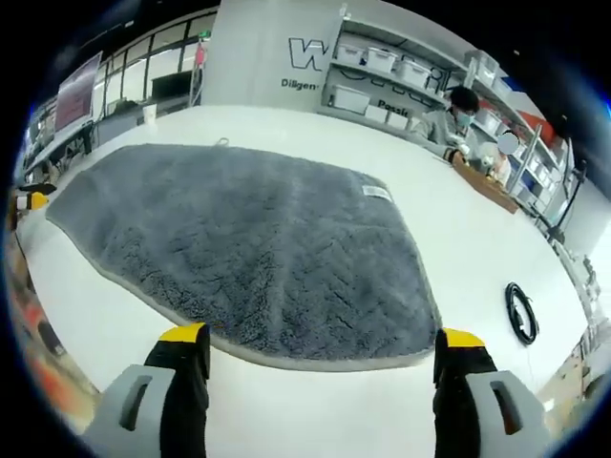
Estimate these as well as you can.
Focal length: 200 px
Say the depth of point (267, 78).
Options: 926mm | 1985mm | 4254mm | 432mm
1985mm

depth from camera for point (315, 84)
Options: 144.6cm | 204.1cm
204.1cm

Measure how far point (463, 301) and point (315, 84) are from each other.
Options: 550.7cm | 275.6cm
275.6cm

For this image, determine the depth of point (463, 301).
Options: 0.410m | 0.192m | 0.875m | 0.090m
0.192m

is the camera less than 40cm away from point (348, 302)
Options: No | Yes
Yes

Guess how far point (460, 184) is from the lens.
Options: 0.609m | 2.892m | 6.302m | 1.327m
0.609m

